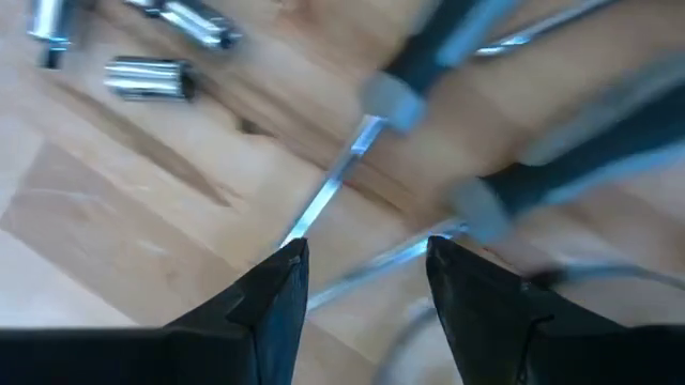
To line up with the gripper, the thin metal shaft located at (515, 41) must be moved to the left in this image.
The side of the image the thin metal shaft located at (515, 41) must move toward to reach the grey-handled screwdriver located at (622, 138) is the right.
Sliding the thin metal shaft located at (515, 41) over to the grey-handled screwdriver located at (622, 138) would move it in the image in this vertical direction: down.
